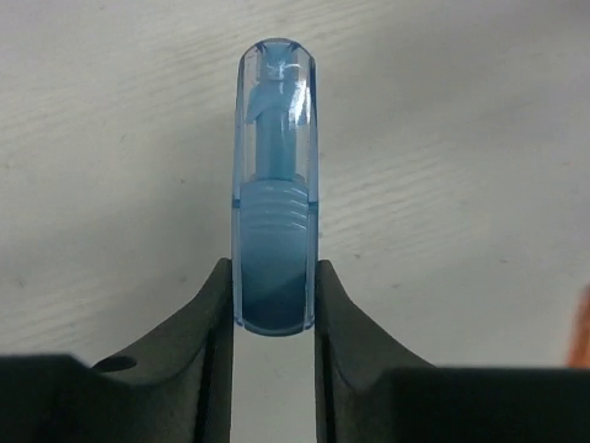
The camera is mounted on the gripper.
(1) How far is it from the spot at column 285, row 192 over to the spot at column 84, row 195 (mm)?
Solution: 96 mm.
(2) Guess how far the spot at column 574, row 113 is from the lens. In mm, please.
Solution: 225 mm.
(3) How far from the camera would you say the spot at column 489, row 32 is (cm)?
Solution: 21.0 cm.
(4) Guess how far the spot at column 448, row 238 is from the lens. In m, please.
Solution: 0.220 m.
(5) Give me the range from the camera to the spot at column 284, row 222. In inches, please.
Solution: 5.1 in.
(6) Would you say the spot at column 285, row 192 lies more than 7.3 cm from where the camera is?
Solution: Yes.
